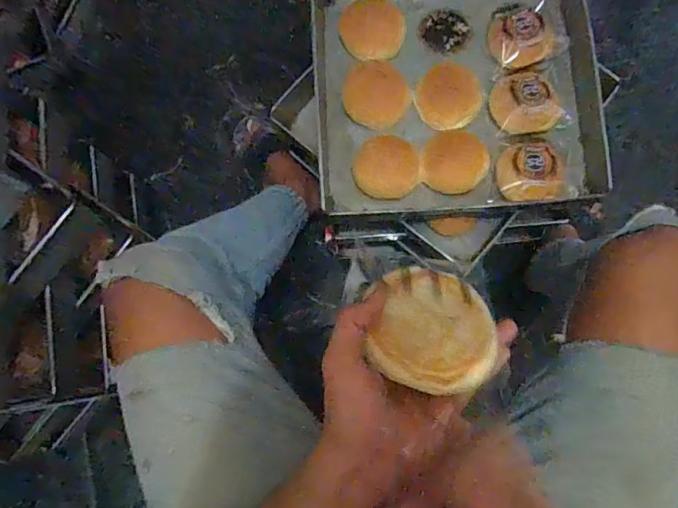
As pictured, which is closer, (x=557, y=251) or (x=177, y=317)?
(x=177, y=317)

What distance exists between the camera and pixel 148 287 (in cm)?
46.9

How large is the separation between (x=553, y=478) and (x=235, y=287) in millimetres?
399

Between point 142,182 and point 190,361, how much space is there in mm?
374

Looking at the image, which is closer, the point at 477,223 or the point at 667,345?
the point at 667,345

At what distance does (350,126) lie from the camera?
0.745m

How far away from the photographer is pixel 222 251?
0.601m

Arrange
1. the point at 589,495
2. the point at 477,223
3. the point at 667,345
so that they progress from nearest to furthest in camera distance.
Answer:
the point at 589,495, the point at 667,345, the point at 477,223

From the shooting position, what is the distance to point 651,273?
1.352 ft

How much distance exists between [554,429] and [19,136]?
66.9cm

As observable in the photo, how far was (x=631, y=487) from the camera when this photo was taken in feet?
1.123

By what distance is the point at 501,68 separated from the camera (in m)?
0.719

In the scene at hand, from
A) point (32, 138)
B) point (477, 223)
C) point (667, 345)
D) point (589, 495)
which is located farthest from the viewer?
point (477, 223)

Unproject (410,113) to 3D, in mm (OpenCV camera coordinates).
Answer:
(115, -221, 732)

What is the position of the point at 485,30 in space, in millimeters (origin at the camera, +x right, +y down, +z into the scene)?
(239, -361, 744)

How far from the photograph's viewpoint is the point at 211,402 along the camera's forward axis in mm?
459

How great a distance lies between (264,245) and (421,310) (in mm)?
394

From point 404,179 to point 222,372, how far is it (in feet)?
1.281

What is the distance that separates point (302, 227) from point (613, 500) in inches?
23.93

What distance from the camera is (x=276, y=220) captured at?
741 mm

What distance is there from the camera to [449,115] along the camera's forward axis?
71.8 centimetres

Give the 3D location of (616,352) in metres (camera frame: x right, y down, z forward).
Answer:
(0.242, 0.086, 0.376)

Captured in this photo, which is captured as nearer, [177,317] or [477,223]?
[177,317]
